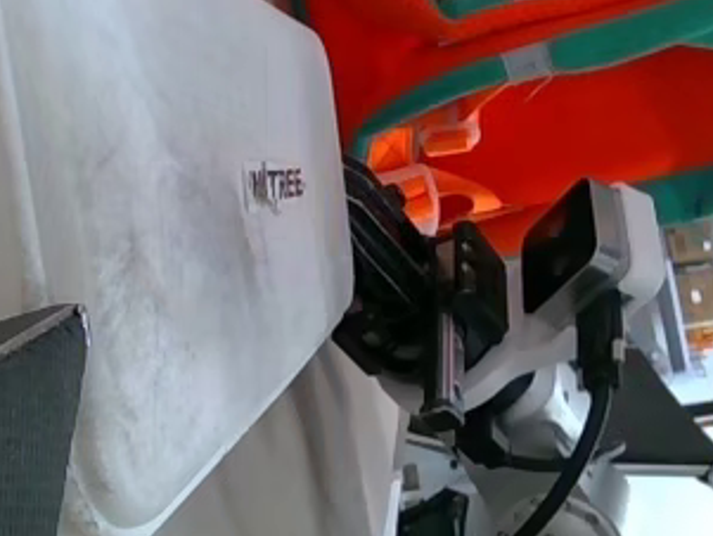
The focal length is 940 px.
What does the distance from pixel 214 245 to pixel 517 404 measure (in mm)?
203

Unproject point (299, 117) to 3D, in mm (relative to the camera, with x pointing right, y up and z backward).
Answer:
(-15, 39, -243)

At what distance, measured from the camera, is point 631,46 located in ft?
1.127

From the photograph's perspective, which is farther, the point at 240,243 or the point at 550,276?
the point at 550,276

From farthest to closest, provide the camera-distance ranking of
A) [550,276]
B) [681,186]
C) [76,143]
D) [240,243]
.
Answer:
[681,186], [550,276], [240,243], [76,143]

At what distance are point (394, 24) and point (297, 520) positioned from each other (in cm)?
19.1

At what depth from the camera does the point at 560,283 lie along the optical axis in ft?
0.952

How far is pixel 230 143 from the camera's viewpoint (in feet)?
0.602

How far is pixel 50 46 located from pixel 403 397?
25.0 cm

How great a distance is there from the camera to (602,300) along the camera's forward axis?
283mm

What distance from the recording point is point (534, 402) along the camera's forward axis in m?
0.342

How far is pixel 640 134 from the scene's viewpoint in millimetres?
423

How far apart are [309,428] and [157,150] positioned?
0.220m

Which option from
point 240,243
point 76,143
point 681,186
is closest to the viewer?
point 76,143

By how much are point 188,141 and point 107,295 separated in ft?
0.163

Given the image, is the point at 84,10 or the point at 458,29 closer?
the point at 84,10

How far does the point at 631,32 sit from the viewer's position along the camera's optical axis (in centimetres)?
34.1

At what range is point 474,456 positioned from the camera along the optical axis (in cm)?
35.3

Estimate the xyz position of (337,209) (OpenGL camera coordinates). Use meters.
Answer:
(-0.006, 0.017, -0.279)

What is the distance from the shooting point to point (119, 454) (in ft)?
0.378

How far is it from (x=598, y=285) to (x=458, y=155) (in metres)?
0.160

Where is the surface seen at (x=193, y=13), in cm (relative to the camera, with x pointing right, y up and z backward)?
(-3.0, 4.7, -17.1)
